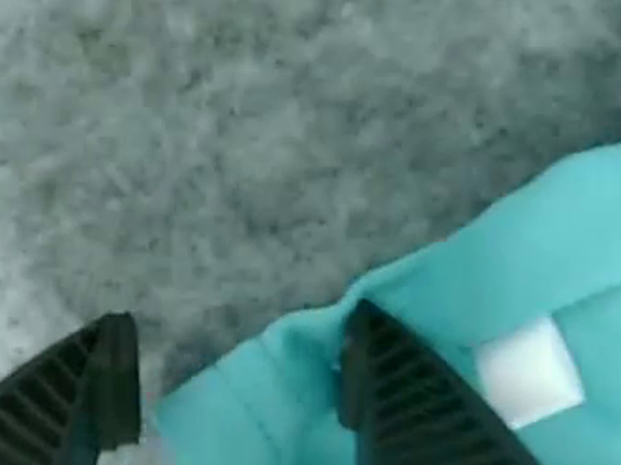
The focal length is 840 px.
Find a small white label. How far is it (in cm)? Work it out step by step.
Pixel: (526, 366)
Opposite edges: (509, 334), (545, 417)
Apparent size = sqrt((545 - 509)**2 + (417 - 334)**2) = 90 px
True size ~ 1.2 cm
Distance = focal length * true size / apparent size = 840 * 1.2 / 90 = 11.2 cm
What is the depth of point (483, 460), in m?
0.094
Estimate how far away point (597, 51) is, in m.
0.112
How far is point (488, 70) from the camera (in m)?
0.113
